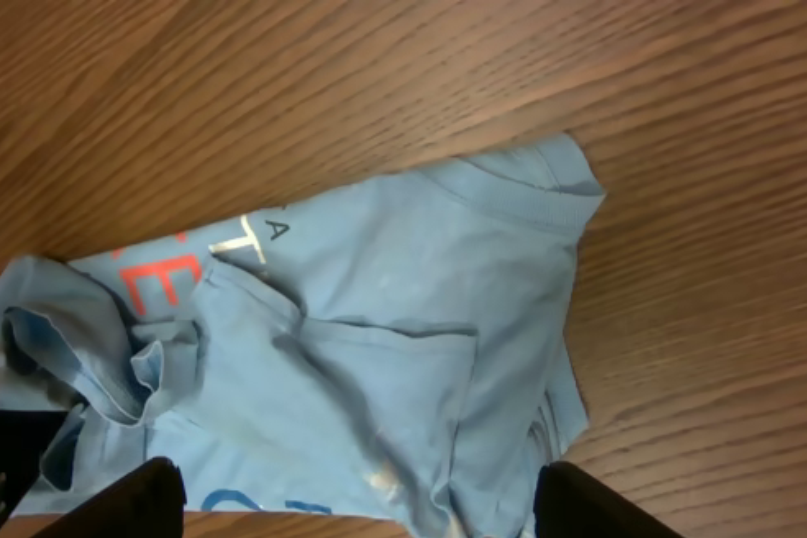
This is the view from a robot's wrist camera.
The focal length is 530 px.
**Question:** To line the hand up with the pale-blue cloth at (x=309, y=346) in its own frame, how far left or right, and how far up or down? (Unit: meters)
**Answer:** 0.03 m left; 0.08 m down

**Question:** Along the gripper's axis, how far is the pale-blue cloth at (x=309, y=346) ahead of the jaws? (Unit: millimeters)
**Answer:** ~188 mm

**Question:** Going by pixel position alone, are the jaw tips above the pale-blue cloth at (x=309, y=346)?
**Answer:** no

